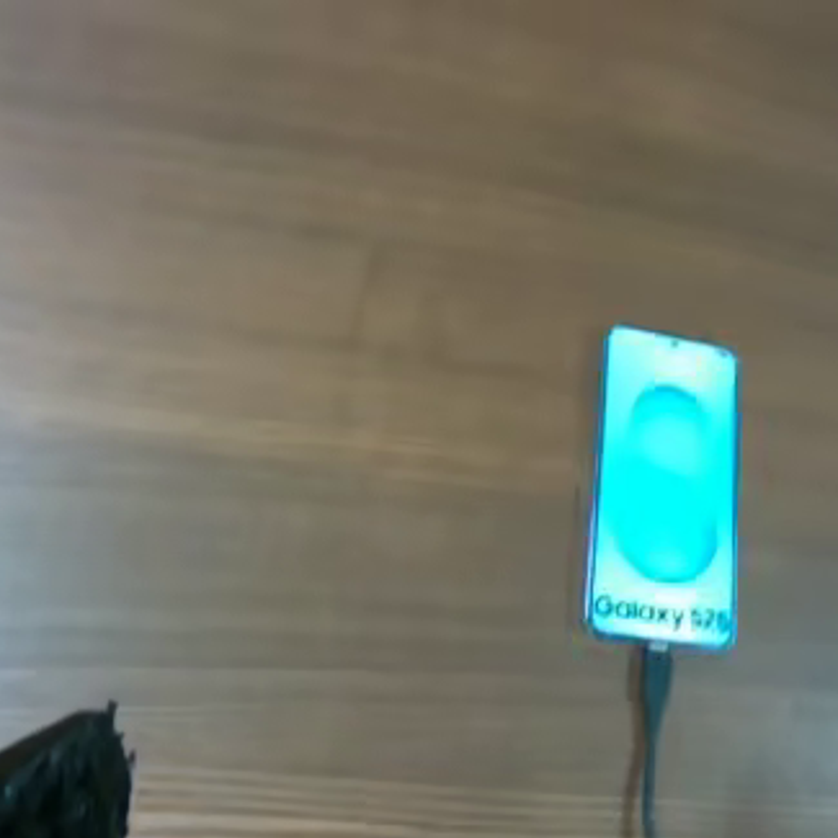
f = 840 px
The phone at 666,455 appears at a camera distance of 39 centimeters.
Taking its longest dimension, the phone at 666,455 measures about 14 centimeters.
